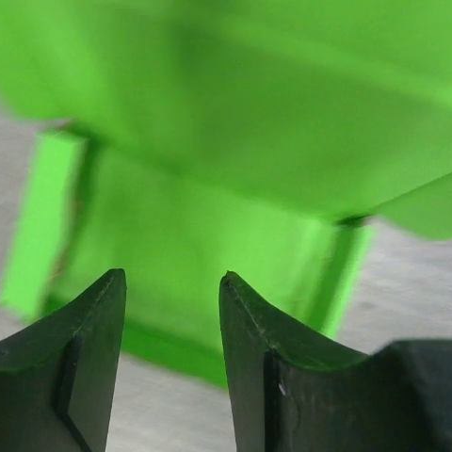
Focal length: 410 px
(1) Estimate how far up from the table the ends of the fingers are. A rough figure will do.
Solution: The drop is 4 cm.
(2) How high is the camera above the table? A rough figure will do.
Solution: It's 18 cm up.
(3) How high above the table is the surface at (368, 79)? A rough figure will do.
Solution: It's 10 cm up.
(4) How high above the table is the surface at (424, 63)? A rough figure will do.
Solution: It's 10 cm up.
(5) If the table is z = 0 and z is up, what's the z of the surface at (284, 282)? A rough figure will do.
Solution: Its height is 0 cm.
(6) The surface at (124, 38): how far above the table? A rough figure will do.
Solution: Its height is 9 cm.
